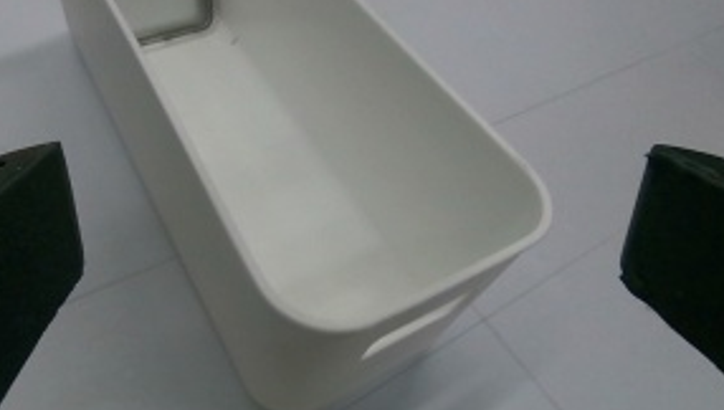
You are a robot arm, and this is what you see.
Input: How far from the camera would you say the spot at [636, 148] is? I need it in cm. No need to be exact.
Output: 35 centimetres.
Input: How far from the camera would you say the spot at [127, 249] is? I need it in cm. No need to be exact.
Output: 24 centimetres.
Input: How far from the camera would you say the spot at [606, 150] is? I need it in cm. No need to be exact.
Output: 35 centimetres.
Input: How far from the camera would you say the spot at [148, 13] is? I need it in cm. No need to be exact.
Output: 31 centimetres.
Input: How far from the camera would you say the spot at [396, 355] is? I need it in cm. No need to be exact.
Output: 20 centimetres.
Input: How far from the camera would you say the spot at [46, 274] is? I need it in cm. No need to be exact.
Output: 8 centimetres.
